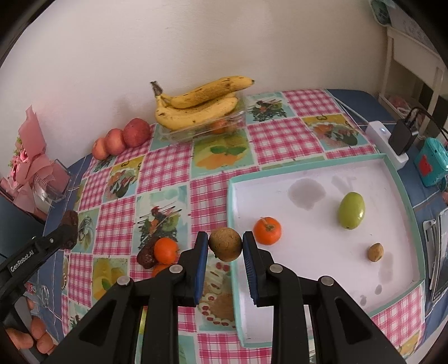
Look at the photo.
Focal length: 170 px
Question: Which direction, right or left, gets the green fruit seen at (352, 210) over to the small brown round fruit seen at (225, 244)?
Answer: left

Question: Looking at the gripper camera image, is the small brown round fruit seen at (225, 244) wider than 39 millimeters? Answer yes or no.
Answer: no

Question: Relative to the green fruit seen at (352, 210), tell me if the mandarin is right or left in the image.
Answer: left

Question: The green fruit seen at (352, 210) stays put while the small brown round fruit seen at (225, 244) is moved to it. Is that move closer to the camera or farther from the camera?
Answer: farther

